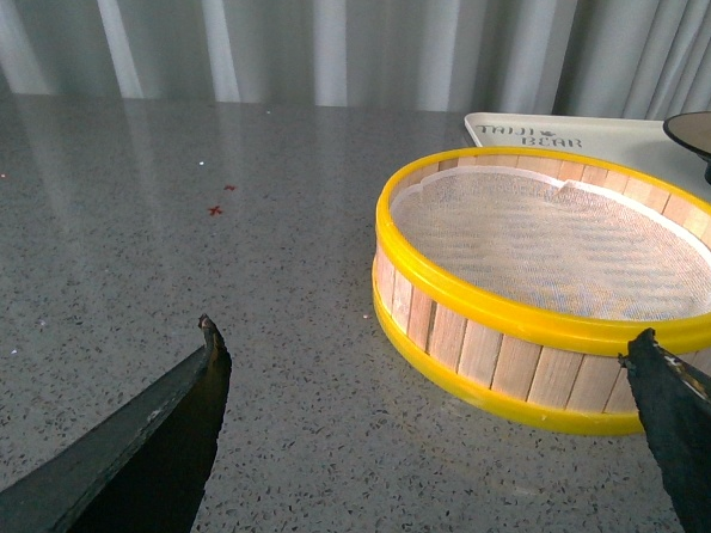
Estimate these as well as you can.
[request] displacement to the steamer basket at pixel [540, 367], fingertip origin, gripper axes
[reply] Right: 6.3 cm; down: 8.2 cm; forward: 8.3 cm
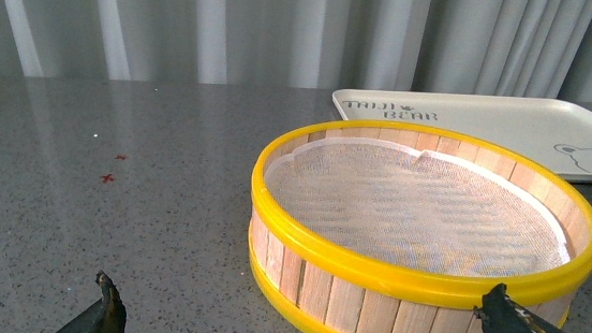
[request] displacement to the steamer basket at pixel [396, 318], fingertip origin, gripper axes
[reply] Right: 5.9 cm; down: 8.2 cm; forward: 8.3 cm
